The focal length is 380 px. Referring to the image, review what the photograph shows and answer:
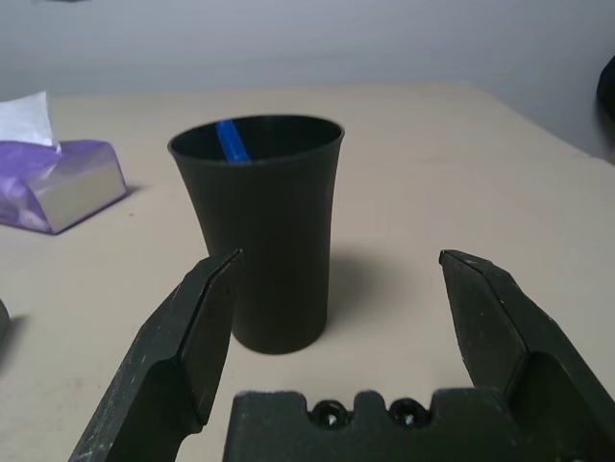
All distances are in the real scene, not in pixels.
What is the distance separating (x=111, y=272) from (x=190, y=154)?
15.3cm

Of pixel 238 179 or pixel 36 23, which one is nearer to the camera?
pixel 238 179

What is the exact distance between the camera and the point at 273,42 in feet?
4.51

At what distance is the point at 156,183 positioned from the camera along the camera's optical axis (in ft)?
1.49

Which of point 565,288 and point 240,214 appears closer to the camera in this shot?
point 240,214

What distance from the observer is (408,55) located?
135.1cm

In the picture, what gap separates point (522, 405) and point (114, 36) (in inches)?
67.81

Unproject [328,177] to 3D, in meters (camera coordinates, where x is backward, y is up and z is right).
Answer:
(-0.171, 0.024, 0.012)

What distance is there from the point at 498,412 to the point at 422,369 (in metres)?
0.14

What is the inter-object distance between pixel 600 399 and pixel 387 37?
4.825 ft

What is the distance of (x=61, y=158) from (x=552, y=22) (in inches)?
60.89

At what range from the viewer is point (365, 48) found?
4.445ft

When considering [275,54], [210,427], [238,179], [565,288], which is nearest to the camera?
[238,179]

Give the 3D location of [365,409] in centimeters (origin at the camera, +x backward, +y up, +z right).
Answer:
(-6.3, -3.0, 1.1)

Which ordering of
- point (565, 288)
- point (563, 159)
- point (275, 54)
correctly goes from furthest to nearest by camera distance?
point (275, 54), point (563, 159), point (565, 288)

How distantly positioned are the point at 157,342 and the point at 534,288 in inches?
9.88

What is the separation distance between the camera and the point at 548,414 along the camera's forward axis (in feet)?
0.25

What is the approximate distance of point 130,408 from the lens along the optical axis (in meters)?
0.07

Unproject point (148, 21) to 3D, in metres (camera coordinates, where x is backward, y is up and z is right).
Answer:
(-1.384, 0.769, -0.564)

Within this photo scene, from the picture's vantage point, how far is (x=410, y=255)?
11.45 inches

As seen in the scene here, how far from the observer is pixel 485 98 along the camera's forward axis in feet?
2.67

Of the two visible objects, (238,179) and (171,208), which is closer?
(238,179)

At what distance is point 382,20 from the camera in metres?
1.30
